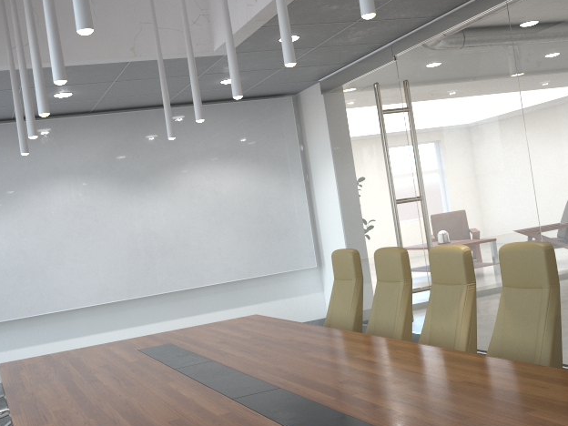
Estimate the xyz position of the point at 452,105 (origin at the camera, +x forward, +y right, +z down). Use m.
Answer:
(8.15, 1.70, -1.08)

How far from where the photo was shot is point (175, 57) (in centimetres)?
809

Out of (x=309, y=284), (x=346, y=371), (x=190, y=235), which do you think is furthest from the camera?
(x=309, y=284)

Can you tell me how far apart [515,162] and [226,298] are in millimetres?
5159

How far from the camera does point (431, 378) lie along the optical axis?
3822mm

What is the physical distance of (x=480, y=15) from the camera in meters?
7.56

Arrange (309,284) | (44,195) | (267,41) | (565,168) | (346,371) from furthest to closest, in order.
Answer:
(309,284) → (44,195) → (267,41) → (565,168) → (346,371)

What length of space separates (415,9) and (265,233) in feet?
15.0

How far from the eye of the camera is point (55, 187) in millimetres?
10334

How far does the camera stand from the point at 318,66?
9.88 m

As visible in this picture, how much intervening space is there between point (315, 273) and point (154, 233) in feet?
8.22

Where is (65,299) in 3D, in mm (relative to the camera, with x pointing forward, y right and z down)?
(10295, -2806, 1103)

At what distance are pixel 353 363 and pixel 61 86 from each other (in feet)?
18.1

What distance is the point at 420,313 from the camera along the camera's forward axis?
9289 mm

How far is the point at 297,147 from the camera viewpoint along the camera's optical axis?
38.0 ft

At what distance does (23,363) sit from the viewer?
21.1 ft

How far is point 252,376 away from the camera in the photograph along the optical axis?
14.8 feet

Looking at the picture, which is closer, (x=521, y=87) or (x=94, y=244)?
(x=521, y=87)

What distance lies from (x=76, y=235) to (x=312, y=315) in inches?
141

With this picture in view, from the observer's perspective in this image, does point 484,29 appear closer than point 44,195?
Yes

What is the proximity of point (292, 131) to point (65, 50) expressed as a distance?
15.1ft

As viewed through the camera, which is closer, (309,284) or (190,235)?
(190,235)

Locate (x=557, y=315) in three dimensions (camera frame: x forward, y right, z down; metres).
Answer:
(4.46, 1.50, 0.56)
